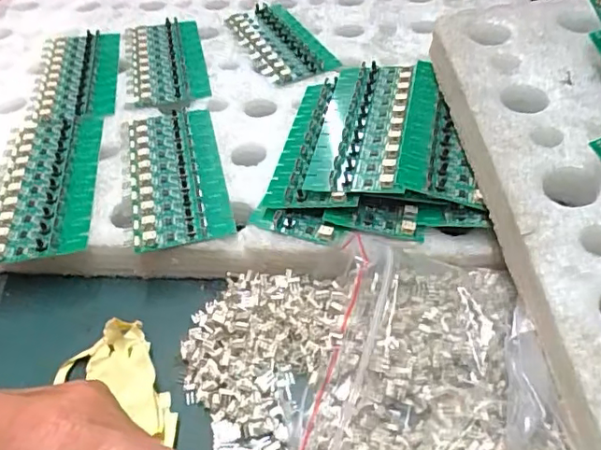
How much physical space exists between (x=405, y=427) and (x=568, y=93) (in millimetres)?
210

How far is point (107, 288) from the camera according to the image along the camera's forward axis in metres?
0.366

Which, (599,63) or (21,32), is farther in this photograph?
(21,32)

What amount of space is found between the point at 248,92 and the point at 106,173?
0.441 ft

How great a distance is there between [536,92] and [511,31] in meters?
0.063

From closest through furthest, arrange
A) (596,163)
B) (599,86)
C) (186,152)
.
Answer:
(596,163)
(599,86)
(186,152)

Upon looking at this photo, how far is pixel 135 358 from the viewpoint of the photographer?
31.1 cm

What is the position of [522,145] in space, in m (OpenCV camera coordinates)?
(0.120, -0.043, 0.292)

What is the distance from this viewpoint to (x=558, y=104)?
1.018 feet

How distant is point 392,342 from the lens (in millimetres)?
304

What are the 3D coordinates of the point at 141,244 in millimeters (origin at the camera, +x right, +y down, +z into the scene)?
(-97, 12, 337)

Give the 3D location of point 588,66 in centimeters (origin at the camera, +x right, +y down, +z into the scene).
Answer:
(17.6, -9.7, 32.8)

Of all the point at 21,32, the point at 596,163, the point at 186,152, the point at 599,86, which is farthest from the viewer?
the point at 21,32

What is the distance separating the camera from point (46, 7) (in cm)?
58.0

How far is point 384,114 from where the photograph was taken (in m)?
0.371

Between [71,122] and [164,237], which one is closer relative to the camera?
[164,237]

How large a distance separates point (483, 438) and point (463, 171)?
15.4 centimetres

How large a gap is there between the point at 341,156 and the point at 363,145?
0.060 feet

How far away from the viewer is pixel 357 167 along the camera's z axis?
33.8 centimetres

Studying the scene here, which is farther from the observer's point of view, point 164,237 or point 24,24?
point 24,24

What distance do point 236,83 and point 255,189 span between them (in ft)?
0.432

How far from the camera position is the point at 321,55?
0.477 m

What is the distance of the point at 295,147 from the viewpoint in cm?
37.9
